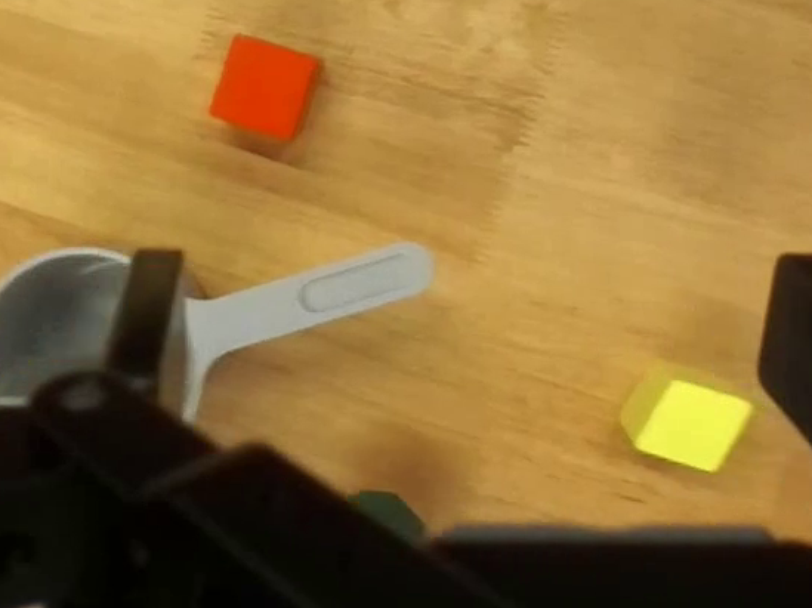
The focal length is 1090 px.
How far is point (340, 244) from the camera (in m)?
0.430
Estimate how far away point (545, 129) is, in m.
0.416
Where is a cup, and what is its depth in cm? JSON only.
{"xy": [43, 335], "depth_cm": 44.1}
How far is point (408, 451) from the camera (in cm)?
43.0
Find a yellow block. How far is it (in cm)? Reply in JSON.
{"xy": [692, 426], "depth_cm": 38.1}
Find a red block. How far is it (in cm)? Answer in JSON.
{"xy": [265, 88], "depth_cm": 40.1}
